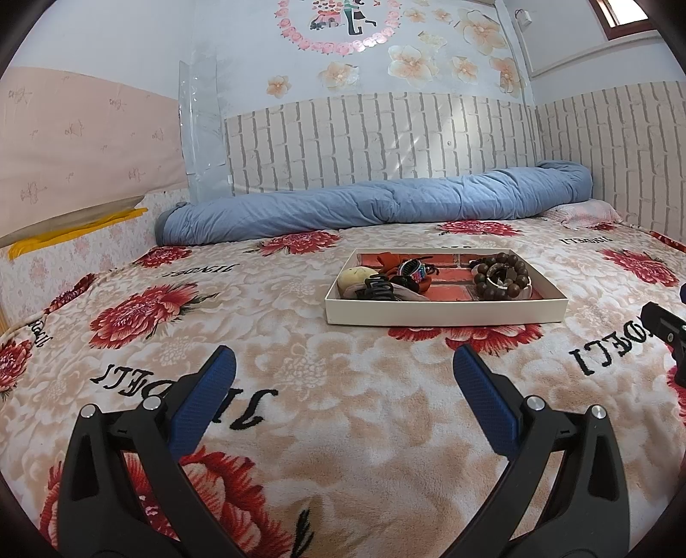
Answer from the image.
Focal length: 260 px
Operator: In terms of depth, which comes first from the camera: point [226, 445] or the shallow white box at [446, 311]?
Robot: point [226, 445]
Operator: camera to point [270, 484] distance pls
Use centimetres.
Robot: 13.3cm
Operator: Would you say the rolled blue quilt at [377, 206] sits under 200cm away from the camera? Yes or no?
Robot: yes
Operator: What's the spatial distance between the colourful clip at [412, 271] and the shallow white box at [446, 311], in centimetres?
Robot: 9.8cm
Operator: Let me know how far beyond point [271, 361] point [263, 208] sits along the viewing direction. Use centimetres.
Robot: 67.5cm
